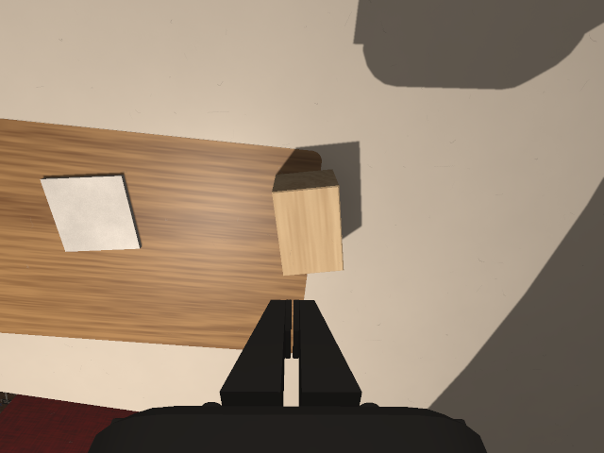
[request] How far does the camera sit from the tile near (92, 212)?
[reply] 273mm.
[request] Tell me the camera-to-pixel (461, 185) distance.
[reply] 274mm.
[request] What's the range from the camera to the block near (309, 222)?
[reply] 234mm.
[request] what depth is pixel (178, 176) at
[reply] 267mm.
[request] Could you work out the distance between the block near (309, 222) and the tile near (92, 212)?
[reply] 178mm.
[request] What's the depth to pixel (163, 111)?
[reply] 248mm.
